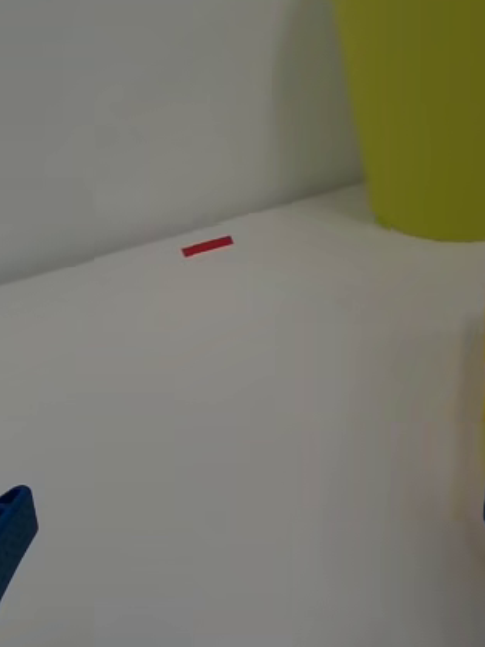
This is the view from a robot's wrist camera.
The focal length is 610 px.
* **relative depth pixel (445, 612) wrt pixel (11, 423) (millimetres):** -162
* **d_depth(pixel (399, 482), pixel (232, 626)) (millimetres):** 40
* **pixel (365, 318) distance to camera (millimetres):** 408
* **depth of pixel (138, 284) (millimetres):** 514
